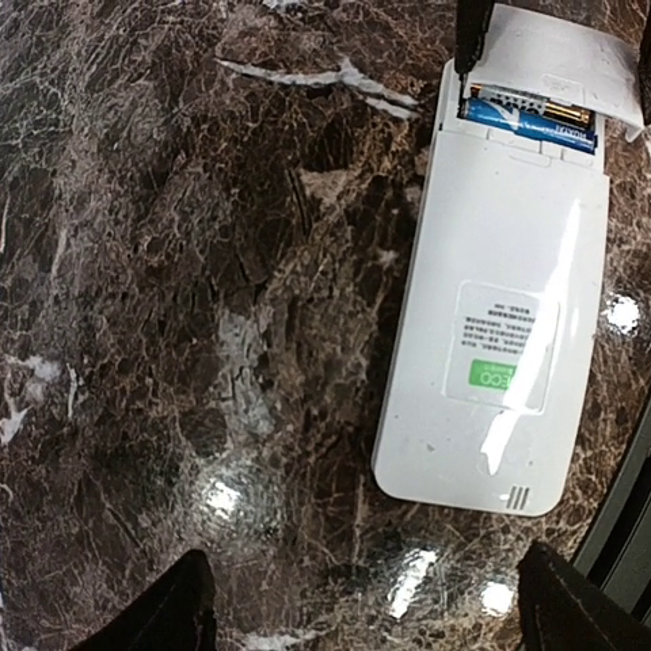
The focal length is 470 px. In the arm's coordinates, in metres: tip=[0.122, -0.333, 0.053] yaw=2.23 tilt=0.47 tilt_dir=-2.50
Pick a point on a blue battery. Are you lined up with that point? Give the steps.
Blue battery: pixel (526, 125)
Spot straight below the gripper: (366, 511)
Offset right in the picture ≈ 0.050 m
Offset up in the picture ≈ 0.114 m
Picture right, in the arm's axes = (cos(yaw), sin(yaw)) = (cos(2.23), sin(2.23)) = (-0.612, 0.790)
Picture up, in the arm's axes = (-sin(yaw), cos(yaw)) = (-0.790, -0.612)
Move = offset right * picture right + offset up * picture up = 0.050 * (-0.612, 0.790) + 0.114 * (-0.790, -0.612) = (-0.121, -0.030) m
Goal = tip + move = (0.122, -0.333) + (-0.121, -0.030) = (0.001, -0.363) m
Length of the move = sqrt((-0.121)^2 + (-0.030)^2) = 0.125 m
Lined up (within 0.02 m)? 0.125 >= 0.02, so no
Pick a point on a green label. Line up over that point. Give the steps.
Green label: pixel (487, 373)
Spot straight below the gripper: (366, 511)
Offset right in the picture ≈ 0.032 m
Offset up in the picture ≈ 0.043 m
Picture right, in the arm's axes = (cos(yaw), sin(yaw)) = (cos(2.23), sin(2.23)) = (-0.612, 0.790)
Picture up, in the arm's axes = (-sin(yaw), cos(yaw)) = (-0.790, -0.612)
Move = offset right * picture right + offset up * picture up = 0.032 * (-0.612, 0.790) + 0.043 * (-0.790, -0.612) = (-0.054, -0.001) m
Goal = tip + move = (0.122, -0.333) + (-0.054, -0.001) = (0.068, -0.334) m
Length of the move = sqrt((-0.054)^2 + (-0.001)^2) = 0.054 m
Lined up before the move (within 0.02 m)? 0.054 >= 0.02, so no
